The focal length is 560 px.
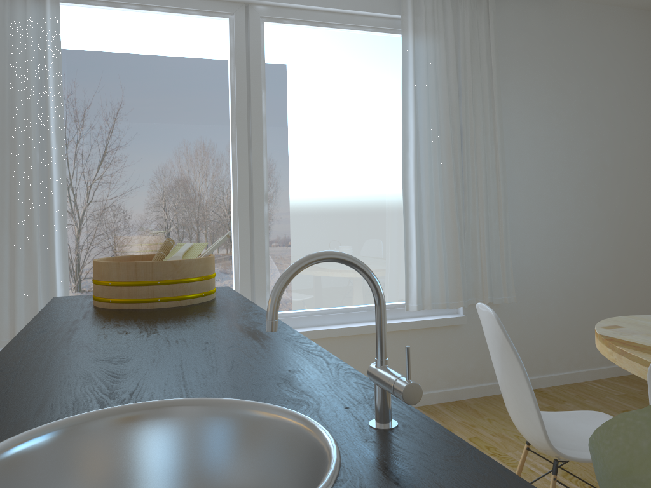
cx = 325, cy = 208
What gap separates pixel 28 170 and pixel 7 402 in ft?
7.35

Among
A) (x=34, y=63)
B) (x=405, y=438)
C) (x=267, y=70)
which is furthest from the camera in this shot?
(x=267, y=70)

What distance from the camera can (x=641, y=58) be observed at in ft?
13.8

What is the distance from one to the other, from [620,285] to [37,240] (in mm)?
3824

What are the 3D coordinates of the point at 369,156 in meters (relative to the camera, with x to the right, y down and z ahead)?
(0.28, -0.33, 3.56)

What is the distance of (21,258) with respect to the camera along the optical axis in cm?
273

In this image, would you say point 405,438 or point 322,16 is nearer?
point 405,438

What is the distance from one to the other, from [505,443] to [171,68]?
107 inches

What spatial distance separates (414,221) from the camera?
11.4 ft

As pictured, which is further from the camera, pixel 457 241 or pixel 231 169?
pixel 457 241

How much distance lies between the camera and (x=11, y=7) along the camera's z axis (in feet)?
9.07

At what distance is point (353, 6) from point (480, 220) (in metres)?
1.56

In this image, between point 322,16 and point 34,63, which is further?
point 322,16

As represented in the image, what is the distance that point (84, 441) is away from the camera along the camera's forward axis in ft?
2.37

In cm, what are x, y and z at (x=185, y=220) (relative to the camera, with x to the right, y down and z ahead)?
(-79, 7, 318)

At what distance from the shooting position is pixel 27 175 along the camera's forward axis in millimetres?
2753

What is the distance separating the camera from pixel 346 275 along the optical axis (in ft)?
11.5

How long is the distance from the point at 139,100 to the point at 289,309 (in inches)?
58.0

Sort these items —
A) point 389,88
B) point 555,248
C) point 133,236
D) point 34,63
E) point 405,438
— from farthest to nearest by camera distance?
point 555,248 → point 389,88 → point 133,236 → point 34,63 → point 405,438

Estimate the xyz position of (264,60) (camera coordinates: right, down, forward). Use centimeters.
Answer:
(-36, -88, 334)

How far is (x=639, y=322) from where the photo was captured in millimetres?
2379

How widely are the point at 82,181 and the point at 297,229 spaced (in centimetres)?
122

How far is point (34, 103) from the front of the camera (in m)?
2.79
